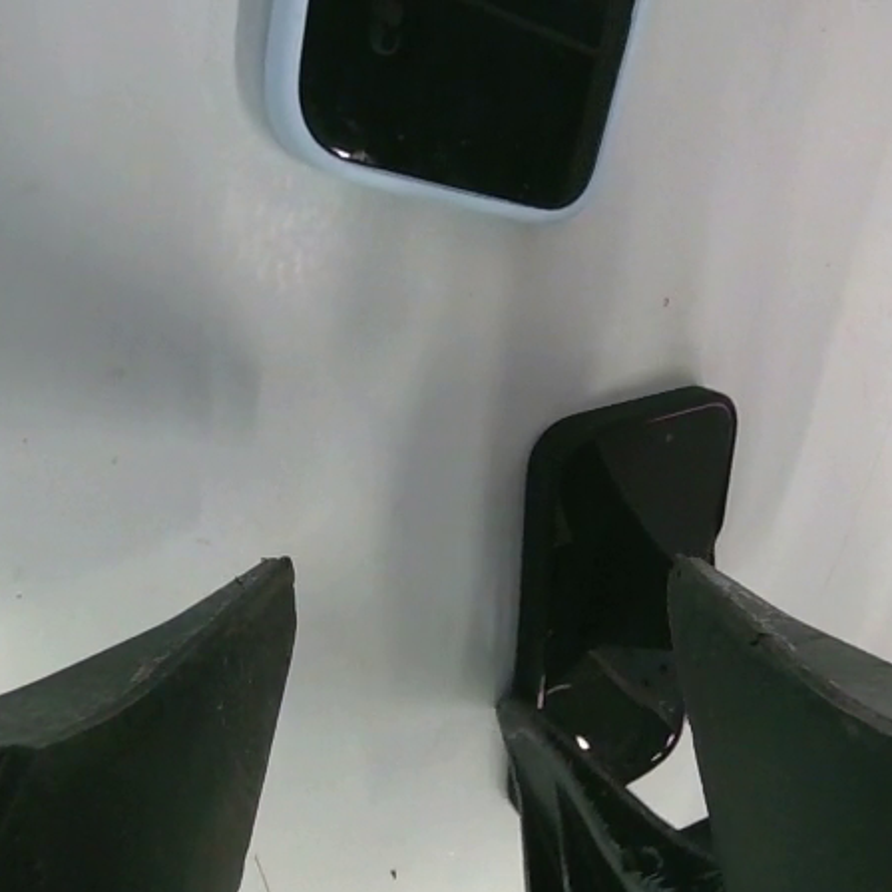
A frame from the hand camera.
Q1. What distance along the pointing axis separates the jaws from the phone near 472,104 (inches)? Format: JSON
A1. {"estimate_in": 2.8}

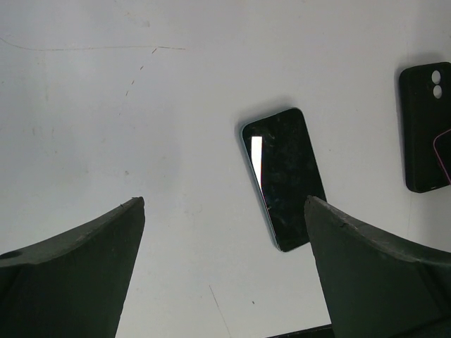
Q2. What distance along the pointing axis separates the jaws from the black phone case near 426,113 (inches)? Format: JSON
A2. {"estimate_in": 6.8}

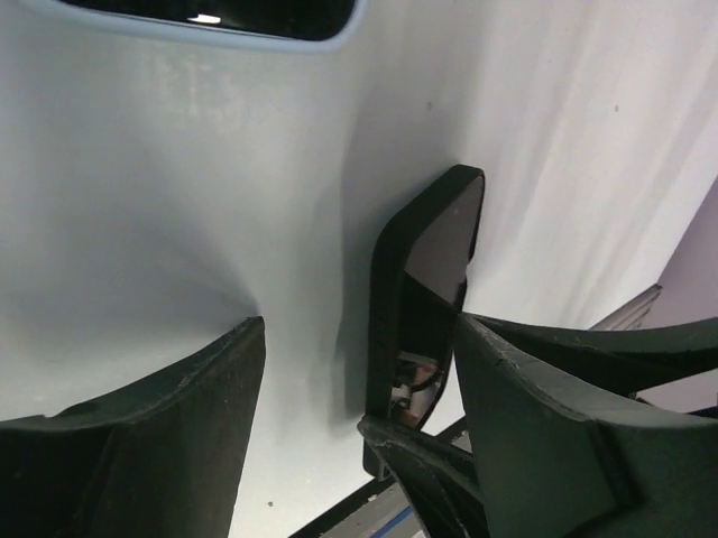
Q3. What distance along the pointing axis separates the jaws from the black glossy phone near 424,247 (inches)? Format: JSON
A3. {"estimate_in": 1.4}

